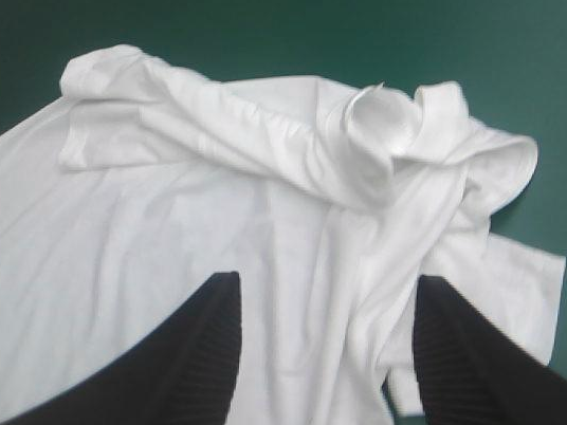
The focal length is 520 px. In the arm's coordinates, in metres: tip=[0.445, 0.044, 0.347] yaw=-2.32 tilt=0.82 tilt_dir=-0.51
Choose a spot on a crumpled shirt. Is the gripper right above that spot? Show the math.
Crumpled shirt: at (300, 187)
Going straight down, the gripper lands at: (414, 380)
Gap right in the image ≈ -0.085 m
Gap up in the image ≈ 0.149 m
Image right, in the arm's axes = (cos(yaw), sin(yaw)) = (cos(-2.32), sin(-2.32)) = (-0.681, -0.732)
Image up, in the arm's axes = (-sin(yaw), cos(yaw)) = (0.732, -0.681)
Move = gap right × image right + gap up × image up = -0.085 × (-0.681, -0.732) + 0.149 × (0.732, -0.681) = (0.167, -0.039) m
Target = tip + move = (0.445, 0.044) + (0.167, -0.039) = (0.612, 0.005) m
Length of the move = √(0.167² + (-0.039)²) = 0.171 m
Lined up (within 0.02 m)? 0.171 ≥ 0.02, so no
